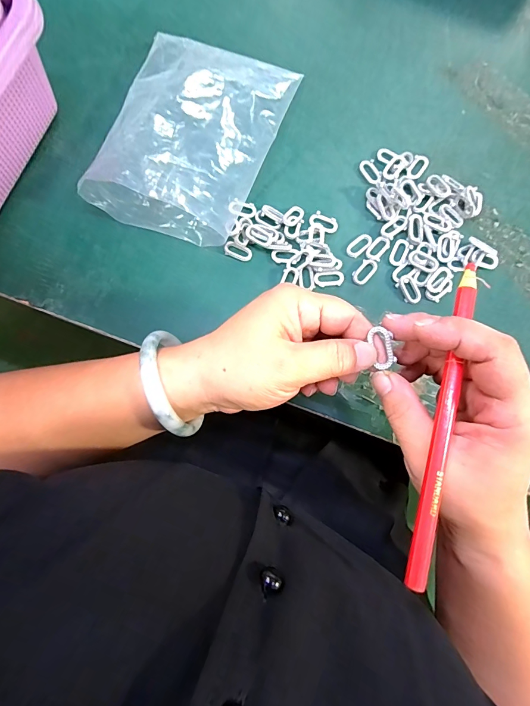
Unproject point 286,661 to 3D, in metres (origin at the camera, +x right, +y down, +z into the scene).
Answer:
(0.008, 0.113, 0.130)

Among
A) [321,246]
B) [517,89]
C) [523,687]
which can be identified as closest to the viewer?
[523,687]

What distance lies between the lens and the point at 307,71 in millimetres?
344

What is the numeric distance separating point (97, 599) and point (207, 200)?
10.38 inches

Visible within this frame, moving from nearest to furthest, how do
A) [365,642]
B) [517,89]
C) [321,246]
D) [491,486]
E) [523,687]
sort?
[365,642], [491,486], [523,687], [321,246], [517,89]

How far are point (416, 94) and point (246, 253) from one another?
227 millimetres

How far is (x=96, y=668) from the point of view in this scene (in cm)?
11.4

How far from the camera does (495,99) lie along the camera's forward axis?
13.06 inches

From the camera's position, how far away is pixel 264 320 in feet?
0.622

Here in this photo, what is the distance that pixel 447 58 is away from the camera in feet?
1.120

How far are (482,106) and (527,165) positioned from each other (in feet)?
0.234

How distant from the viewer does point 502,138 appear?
0.324 metres

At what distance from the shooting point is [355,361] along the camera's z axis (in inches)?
7.85

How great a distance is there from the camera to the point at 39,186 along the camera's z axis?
32.6cm

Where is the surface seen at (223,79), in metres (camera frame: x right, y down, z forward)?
(-0.036, -0.238, 0.310)

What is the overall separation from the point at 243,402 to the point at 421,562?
0.367 feet

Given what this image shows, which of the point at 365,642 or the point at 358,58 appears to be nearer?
the point at 365,642

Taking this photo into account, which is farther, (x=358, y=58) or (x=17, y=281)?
(x=358, y=58)

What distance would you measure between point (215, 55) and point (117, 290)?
231mm

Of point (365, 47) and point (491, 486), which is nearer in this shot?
point (491, 486)

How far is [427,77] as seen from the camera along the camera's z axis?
0.339 meters

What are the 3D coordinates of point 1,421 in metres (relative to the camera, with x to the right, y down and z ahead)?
(-0.161, 0.042, 0.217)

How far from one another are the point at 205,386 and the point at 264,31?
38.1cm
